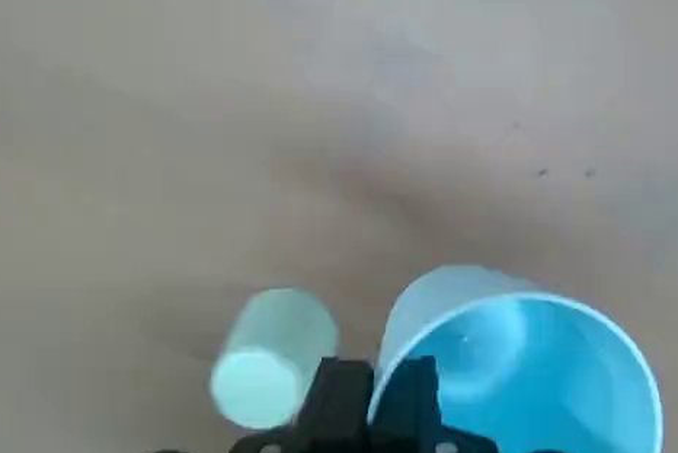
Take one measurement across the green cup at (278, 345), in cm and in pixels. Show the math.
Physical size ≈ 10.3 cm
Edges: (231, 420), (311, 295)
Size in pixels = √((311 - 231)² + (420 - 295)²) = 148 px
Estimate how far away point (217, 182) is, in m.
0.40
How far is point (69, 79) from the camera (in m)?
0.39
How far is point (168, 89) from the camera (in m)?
0.39
